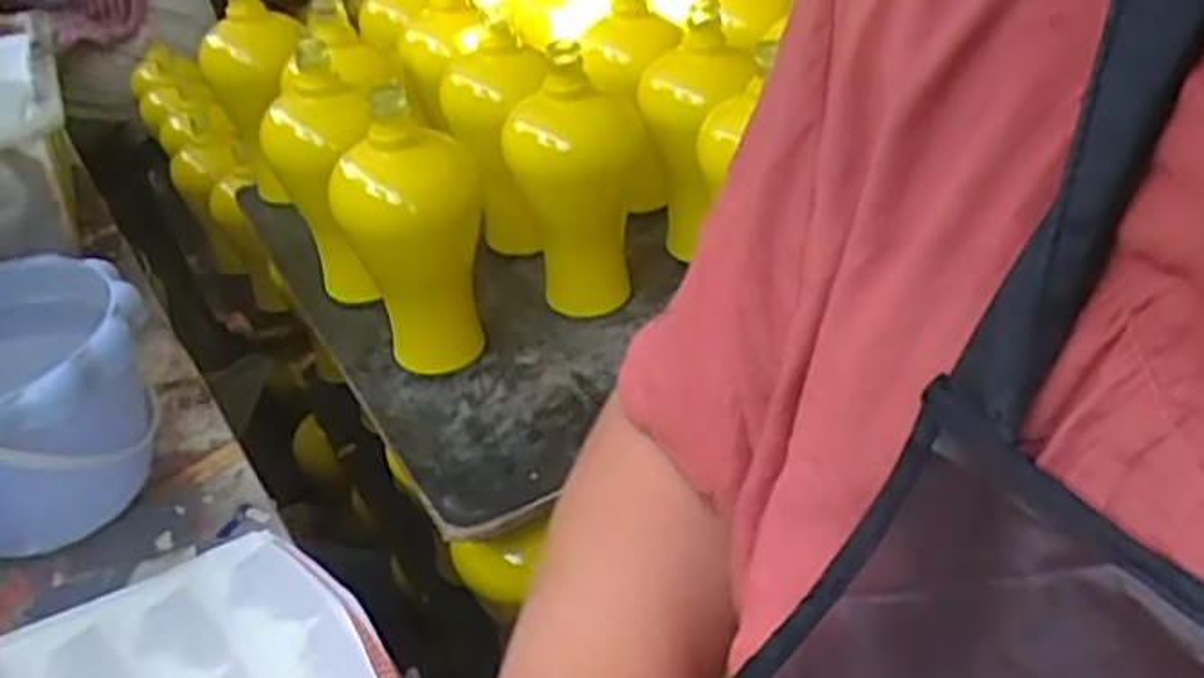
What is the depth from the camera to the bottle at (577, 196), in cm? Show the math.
Opposite edges: (548, 48), (625, 304)
True span across the line of sight: about 20.6 cm
Span in pixels = sqrt((625 - 548)^2 + (304 - 48)^2) = 267 px
Focal length: about 1010 px
Depth = focal length * true span / span in pixels = 1010 * 20.6 / 267 = 77.9 cm
